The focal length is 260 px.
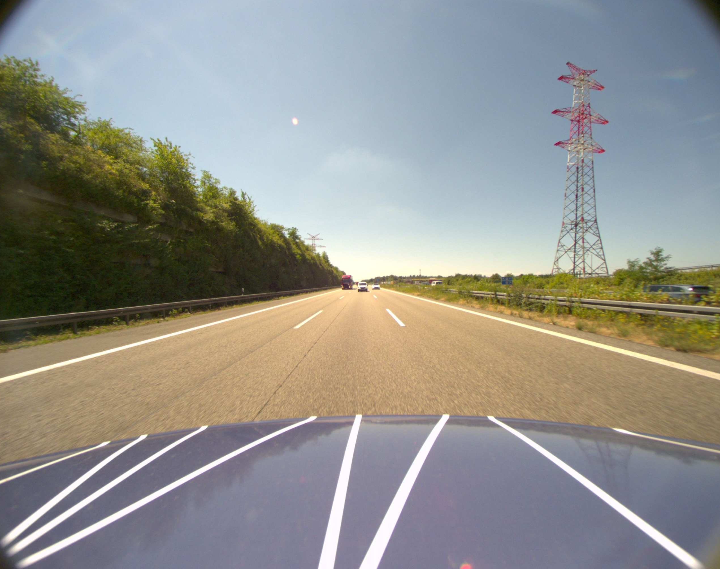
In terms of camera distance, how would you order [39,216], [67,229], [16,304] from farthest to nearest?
[67,229] → [39,216] → [16,304]

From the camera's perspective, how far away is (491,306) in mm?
15789

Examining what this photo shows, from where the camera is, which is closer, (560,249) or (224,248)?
(224,248)

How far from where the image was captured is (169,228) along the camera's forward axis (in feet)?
59.9

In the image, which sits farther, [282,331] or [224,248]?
[224,248]

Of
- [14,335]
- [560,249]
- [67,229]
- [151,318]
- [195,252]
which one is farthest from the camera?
[560,249]

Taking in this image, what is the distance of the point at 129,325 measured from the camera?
11.3 meters

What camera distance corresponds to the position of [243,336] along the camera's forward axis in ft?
28.0

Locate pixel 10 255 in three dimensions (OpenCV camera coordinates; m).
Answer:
(-12.14, -0.99, 8.84)

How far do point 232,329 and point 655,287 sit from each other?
1854 inches

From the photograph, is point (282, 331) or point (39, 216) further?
point (39, 216)

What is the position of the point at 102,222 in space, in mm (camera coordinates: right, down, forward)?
(-12693, -3031, 12619)

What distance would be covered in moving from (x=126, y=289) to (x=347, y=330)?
12.9m

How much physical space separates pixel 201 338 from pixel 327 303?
13.2 metres

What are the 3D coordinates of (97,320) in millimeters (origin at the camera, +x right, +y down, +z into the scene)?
(-9622, 1321, 9328)

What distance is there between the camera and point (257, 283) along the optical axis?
28381mm

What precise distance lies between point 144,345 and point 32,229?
8.74m

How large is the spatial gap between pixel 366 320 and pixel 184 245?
53.1 feet

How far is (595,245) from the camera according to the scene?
73.2 meters

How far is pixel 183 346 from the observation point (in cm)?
729

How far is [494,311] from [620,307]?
5486 millimetres

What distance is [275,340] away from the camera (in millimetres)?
7770

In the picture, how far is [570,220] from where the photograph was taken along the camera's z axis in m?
74.2
